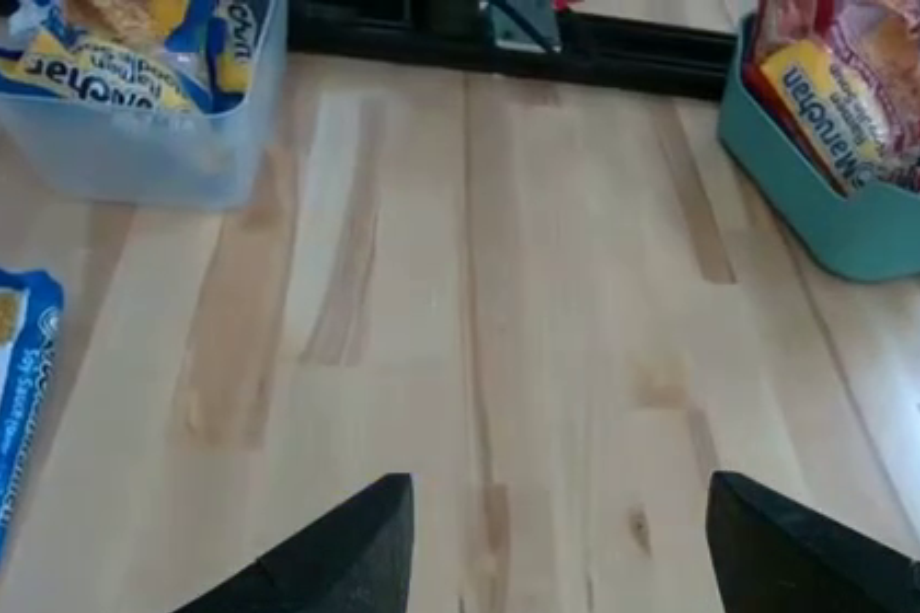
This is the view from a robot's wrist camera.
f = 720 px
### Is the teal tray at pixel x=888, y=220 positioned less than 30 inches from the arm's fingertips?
Yes.

